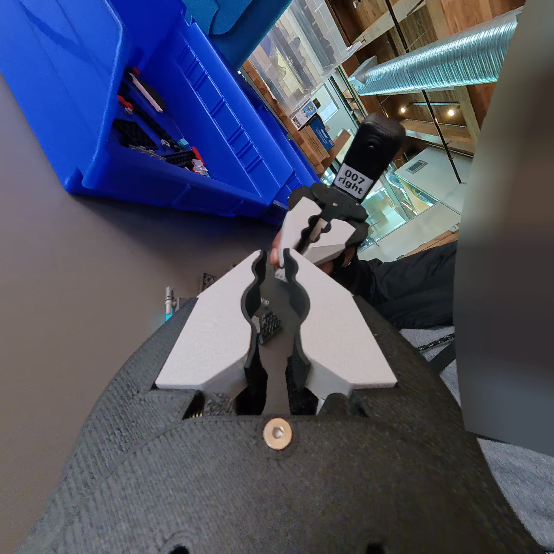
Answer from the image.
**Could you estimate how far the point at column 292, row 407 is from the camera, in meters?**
0.209 meters

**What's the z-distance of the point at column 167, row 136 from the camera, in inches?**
11.0 inches

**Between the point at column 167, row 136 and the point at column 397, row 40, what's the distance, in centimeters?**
620.5 centimeters

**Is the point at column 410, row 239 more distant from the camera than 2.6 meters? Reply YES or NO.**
YES

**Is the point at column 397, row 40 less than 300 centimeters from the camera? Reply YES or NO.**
NO

